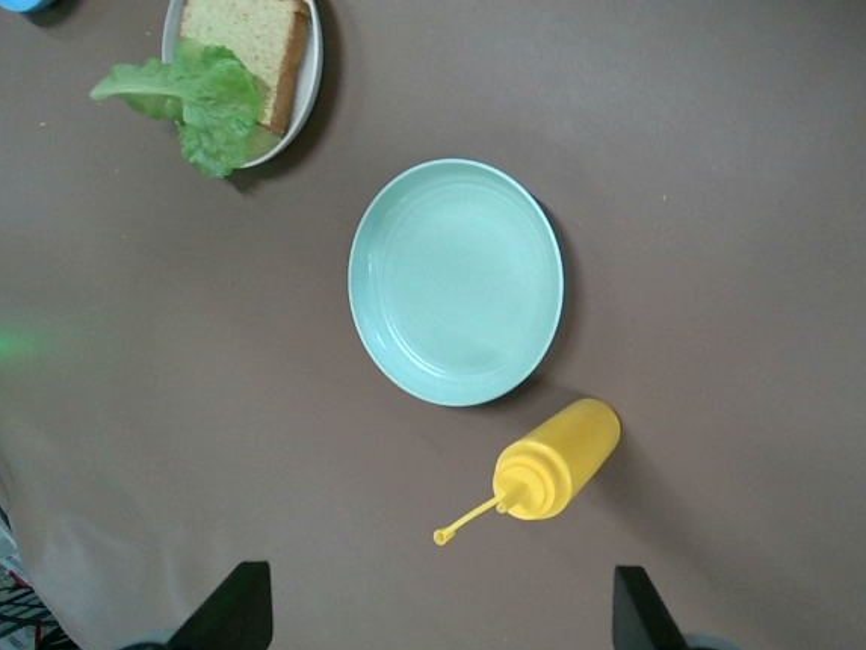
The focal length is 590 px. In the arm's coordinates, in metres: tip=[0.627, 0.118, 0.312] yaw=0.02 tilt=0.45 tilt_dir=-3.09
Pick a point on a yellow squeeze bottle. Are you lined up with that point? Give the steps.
Yellow squeeze bottle: pixel (547, 467)
Spot straight below the gripper: (648, 393)
Gap right in the image ≈ -0.030 m
Gap up in the image ≈ -0.020 m
Image right, in the arm's axes = (cos(yaw), sin(yaw)) = (cos(0.02), sin(0.02)) = (1.000, 0.020)
Image up, in the arm's axes = (-sin(yaw), cos(yaw)) = (-0.020, 1.000)
Move = gap right · image right + gap up · image up = -0.030 · (1.000, 0.020) + (-0.020) · (-0.020, 1.000) = (-0.030, -0.021) m
New position = tip + move = (0.627, 0.118) + (-0.030, -0.021) = (0.597, 0.097) m
Distance to move = √((-0.030)² + (-0.021)²) = 0.037 m
Lined up (within 0.02 m)? 0.037 ≥ 0.02, so no
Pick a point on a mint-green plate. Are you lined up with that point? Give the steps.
Mint-green plate: pixel (457, 265)
Spot straight below the gripper: (648, 393)
Gap right in the image ≈ -0.157 m
Gap up in the image ≈ 0.100 m
Image right, in the arm's axes = (cos(yaw), sin(yaw)) = (cos(0.02), sin(0.02)) = (1.000, 0.020)
Image up, in the arm's axes = (-sin(yaw), cos(yaw)) = (-0.020, 1.000)
Move = gap right · image right + gap up · image up = -0.157 · (1.000, 0.020) + 0.100 · (-0.020, 1.000) = (-0.159, 0.097) m
New position = tip + move = (0.627, 0.118) + (-0.159, 0.097) = (0.468, 0.215) m
Distance to move = √((-0.159)² + 0.097²) = 0.186 m
Lined up (within 0.02 m)? 0.186 ≥ 0.02, so no
